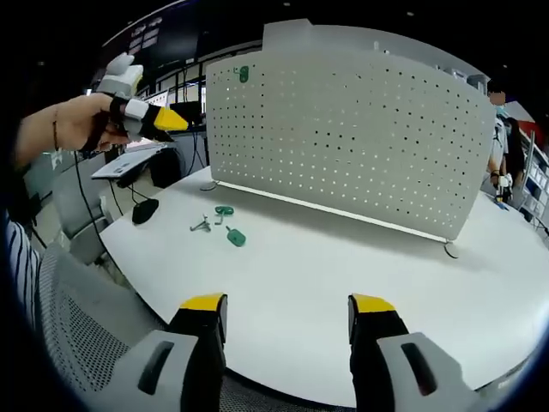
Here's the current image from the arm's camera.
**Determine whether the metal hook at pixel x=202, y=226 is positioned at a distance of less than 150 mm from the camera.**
no

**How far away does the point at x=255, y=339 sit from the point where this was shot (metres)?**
about 0.178 m

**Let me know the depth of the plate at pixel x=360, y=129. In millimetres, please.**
about 303 mm

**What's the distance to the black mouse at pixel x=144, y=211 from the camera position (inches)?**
about 14.4 in

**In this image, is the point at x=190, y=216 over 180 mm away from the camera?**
yes

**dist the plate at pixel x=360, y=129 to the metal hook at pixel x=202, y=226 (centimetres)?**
about 38.0 cm

